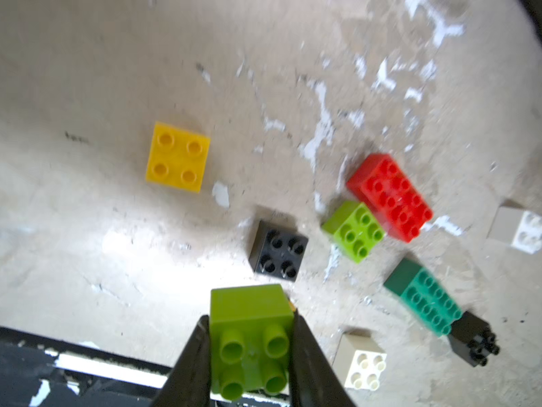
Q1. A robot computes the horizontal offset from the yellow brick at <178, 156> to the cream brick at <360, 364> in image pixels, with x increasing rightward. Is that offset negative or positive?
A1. positive

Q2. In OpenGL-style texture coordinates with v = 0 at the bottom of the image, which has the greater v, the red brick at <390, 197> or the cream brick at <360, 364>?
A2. the red brick

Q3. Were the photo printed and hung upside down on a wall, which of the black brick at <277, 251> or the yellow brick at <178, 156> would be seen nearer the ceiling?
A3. the black brick

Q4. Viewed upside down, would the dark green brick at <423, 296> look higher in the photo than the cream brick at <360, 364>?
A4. no

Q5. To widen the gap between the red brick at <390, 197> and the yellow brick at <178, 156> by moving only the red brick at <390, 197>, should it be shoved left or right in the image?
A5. right

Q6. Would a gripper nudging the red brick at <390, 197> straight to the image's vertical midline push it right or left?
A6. left

